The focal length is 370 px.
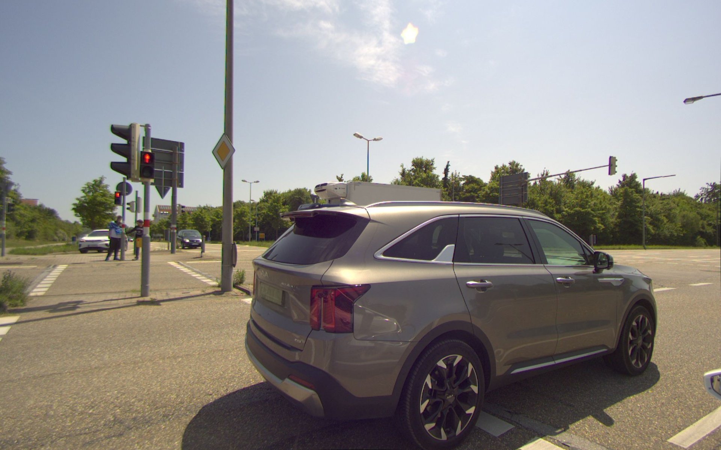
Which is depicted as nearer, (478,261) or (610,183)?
(478,261)

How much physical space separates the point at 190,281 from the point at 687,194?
334 feet

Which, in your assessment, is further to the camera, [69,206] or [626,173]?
[626,173]

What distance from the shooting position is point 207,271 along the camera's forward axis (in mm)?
12021

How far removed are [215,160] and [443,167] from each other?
54.4 meters

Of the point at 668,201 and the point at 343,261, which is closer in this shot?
the point at 343,261

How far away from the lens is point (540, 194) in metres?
48.5

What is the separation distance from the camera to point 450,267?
2.65 meters

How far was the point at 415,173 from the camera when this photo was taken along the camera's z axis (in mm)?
54937

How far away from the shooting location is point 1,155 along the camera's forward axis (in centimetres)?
3185

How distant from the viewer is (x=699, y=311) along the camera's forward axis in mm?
7181

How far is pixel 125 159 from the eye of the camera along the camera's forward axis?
756 centimetres

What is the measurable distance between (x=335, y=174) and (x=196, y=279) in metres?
56.2

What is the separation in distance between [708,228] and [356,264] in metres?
90.1

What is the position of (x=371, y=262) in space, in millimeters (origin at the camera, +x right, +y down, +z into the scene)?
(52, 211, 2325)

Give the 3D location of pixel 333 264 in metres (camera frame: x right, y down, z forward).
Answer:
(-0.18, 0.21, 2.26)

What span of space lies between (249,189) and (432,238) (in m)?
43.3

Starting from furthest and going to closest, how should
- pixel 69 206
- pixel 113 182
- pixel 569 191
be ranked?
pixel 569 191 > pixel 69 206 > pixel 113 182

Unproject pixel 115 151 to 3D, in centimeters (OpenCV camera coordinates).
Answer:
(-515, -153, 769)

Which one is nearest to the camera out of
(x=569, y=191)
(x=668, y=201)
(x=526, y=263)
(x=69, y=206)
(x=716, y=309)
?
(x=526, y=263)

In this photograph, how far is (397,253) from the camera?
2.47 meters

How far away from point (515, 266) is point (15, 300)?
831cm

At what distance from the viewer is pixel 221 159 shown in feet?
28.1
